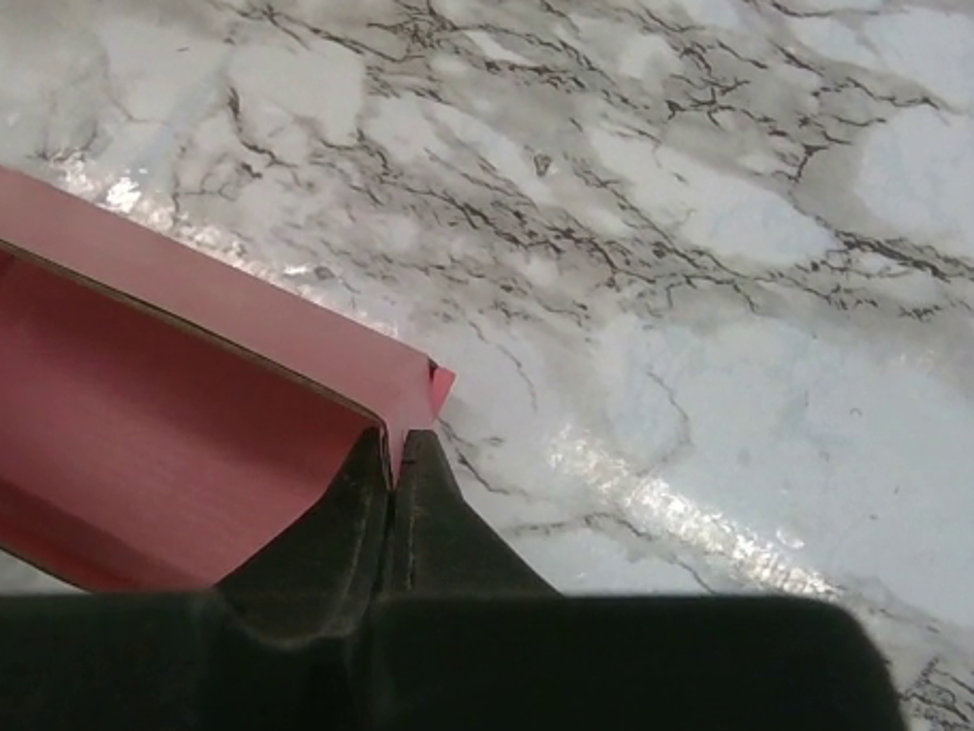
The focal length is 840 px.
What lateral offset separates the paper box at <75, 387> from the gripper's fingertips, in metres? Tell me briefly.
0.089 meters to the left, more or less.
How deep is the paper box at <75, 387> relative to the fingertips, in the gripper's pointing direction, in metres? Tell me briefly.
Close to 0.053 meters.
